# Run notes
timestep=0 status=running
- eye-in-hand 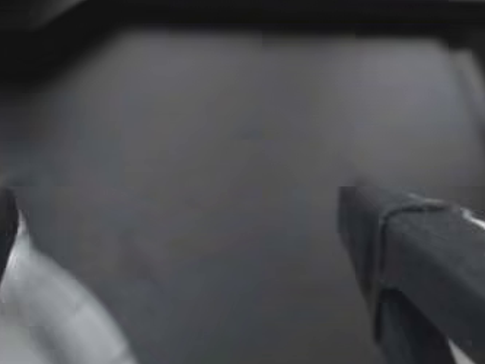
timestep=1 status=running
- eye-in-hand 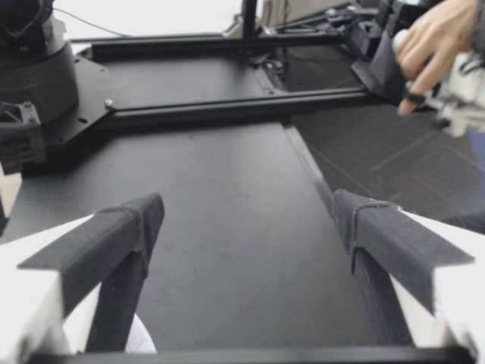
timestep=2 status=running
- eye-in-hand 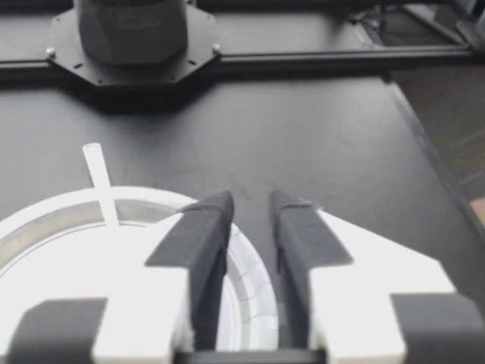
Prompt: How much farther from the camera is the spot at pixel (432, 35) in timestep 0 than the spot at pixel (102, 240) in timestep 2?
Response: 0.197 m

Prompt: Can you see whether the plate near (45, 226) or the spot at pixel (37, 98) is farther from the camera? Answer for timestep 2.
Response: the spot at pixel (37, 98)

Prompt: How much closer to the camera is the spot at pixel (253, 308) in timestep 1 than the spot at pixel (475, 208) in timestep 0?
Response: 0.091 m

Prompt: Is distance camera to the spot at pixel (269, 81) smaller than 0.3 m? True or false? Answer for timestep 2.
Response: false

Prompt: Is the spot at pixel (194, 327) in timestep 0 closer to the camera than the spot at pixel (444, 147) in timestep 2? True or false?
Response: true

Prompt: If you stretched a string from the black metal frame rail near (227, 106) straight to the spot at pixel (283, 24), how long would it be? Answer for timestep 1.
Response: 0.258 m

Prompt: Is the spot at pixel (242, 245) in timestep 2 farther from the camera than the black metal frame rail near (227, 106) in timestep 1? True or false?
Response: false

